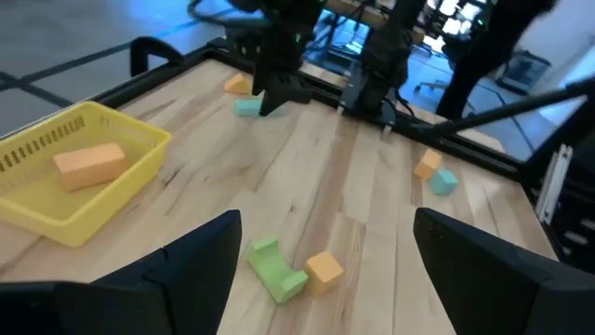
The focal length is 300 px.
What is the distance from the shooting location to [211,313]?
0.265ft

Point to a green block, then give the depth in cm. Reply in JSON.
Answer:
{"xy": [277, 270], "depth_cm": 30.6}

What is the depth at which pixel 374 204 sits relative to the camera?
0.450 m

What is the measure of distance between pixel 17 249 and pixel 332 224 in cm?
32.3

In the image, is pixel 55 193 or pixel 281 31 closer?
pixel 55 193

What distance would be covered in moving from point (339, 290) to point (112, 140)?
322mm

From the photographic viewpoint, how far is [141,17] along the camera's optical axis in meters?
2.920

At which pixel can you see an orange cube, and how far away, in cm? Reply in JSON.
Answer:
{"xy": [324, 268], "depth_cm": 30.7}

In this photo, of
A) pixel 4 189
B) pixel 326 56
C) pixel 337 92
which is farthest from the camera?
pixel 326 56

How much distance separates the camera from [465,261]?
0.078m

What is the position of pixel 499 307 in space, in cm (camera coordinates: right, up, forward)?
(4.5, -3.1, 6.7)

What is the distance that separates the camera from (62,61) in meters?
2.036

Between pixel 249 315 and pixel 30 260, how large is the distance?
20.0 centimetres

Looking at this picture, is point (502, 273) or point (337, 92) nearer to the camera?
point (502, 273)

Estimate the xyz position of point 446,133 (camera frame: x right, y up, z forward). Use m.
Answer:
(0.305, 0.077, 0.624)

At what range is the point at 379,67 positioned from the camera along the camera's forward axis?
575 mm

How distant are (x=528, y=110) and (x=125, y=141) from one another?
666 mm

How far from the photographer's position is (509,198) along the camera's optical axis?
1.881 feet

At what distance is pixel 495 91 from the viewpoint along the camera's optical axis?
4257 millimetres
